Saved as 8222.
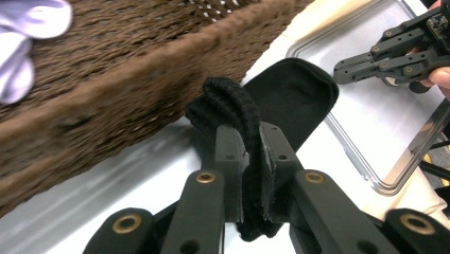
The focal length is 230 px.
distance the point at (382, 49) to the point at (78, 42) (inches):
11.8
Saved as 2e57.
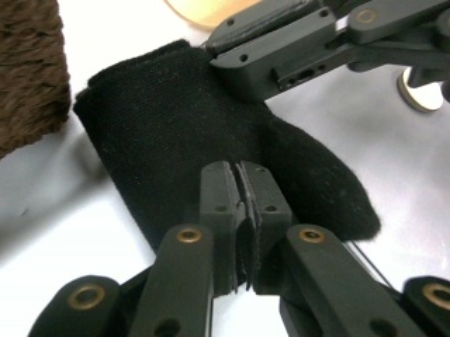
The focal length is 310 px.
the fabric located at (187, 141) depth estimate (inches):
4.0
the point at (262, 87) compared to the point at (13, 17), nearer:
point at (13, 17)
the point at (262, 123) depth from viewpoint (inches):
4.4
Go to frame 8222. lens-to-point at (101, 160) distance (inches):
6.3
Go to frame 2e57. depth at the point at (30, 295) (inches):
3.8
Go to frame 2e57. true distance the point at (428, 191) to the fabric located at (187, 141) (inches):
6.5
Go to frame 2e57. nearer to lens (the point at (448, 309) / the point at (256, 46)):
point at (448, 309)
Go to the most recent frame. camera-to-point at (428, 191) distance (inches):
7.6
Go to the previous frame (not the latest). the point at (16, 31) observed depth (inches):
6.3
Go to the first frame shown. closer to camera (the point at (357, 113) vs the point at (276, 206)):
point at (276, 206)
